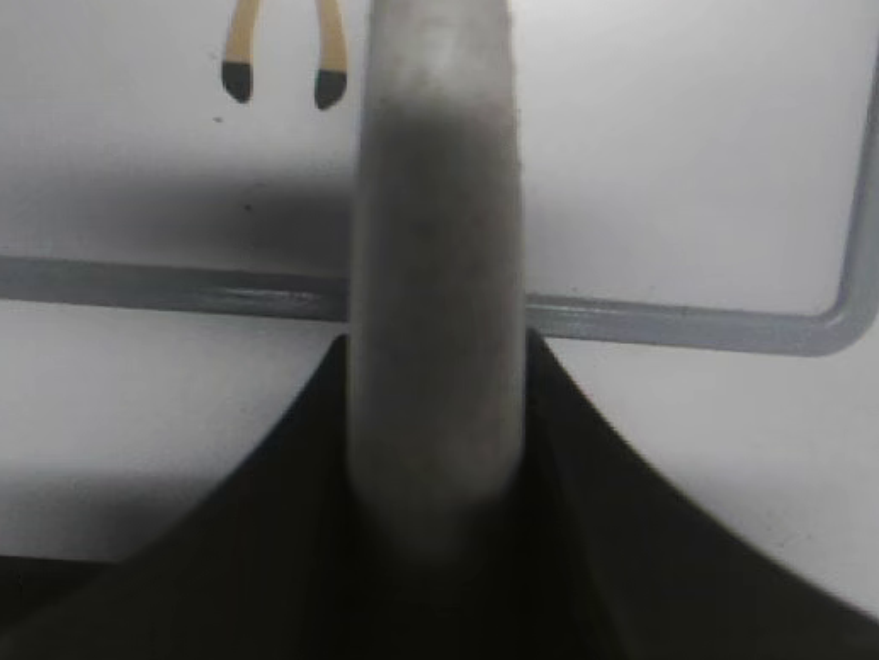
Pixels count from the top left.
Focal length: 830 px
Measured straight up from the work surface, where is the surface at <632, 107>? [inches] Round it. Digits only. 0
